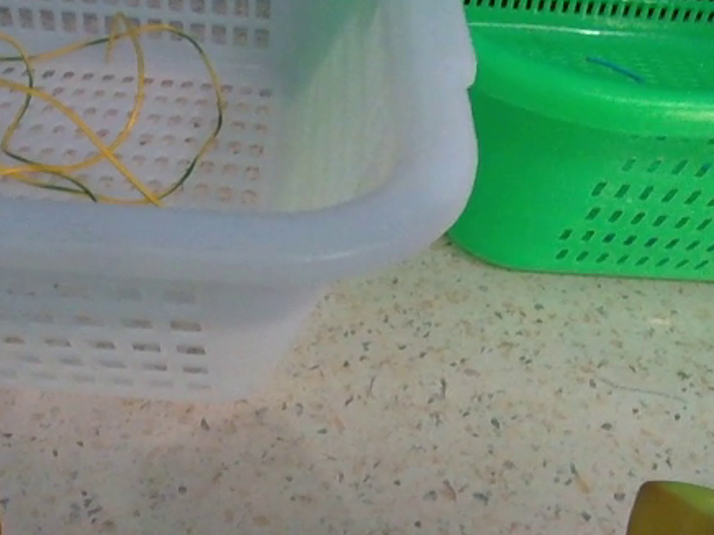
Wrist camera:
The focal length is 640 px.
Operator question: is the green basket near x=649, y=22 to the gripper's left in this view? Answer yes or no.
No.
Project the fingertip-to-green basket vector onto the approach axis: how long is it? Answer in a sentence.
Projected onto the approach axis, the distance from the fingertips to the green basket comes to 337 mm.
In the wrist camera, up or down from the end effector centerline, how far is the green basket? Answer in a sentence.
In the eye-in-hand camera, the up/down gap between the gripper's aim and the green basket is 40 mm up.
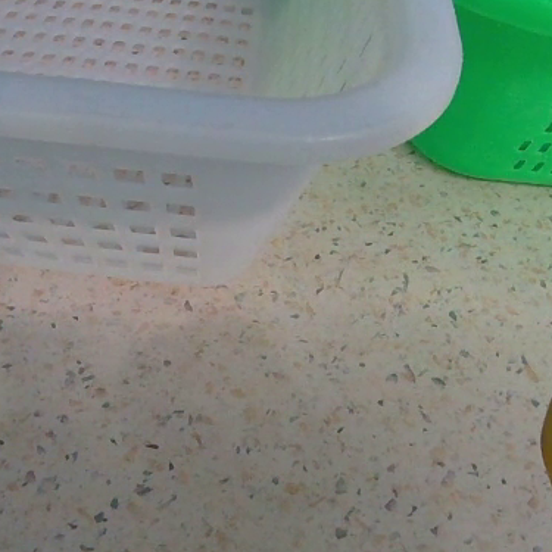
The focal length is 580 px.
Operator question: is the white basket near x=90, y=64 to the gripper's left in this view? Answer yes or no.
Yes.
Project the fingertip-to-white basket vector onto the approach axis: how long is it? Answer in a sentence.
Projected onto the approach axis, the distance from the fingertips to the white basket comes to 195 mm.
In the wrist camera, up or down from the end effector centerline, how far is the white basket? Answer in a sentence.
In the eye-in-hand camera, the up/down gap between the gripper's aim and the white basket is 13 mm up.
